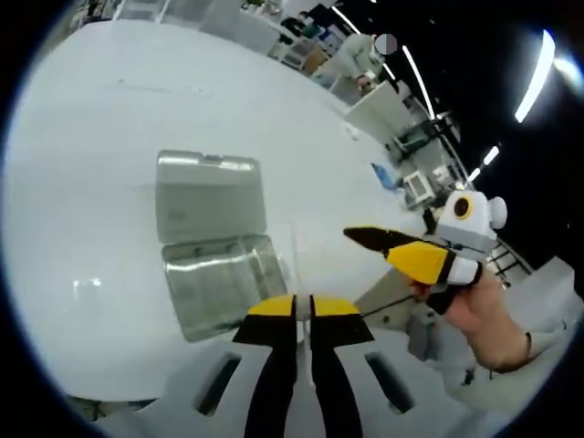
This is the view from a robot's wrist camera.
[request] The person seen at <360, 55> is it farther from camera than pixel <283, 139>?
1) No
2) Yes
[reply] 2
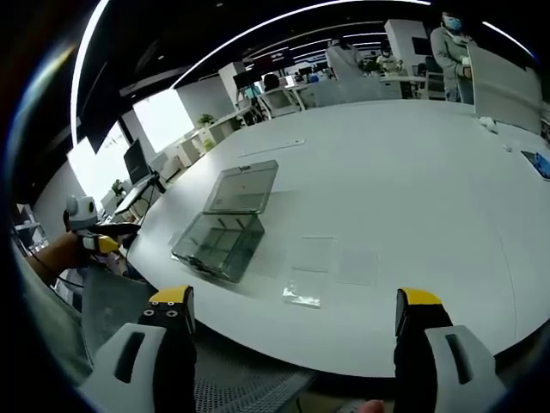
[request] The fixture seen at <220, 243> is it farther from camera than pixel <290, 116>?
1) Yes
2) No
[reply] 2
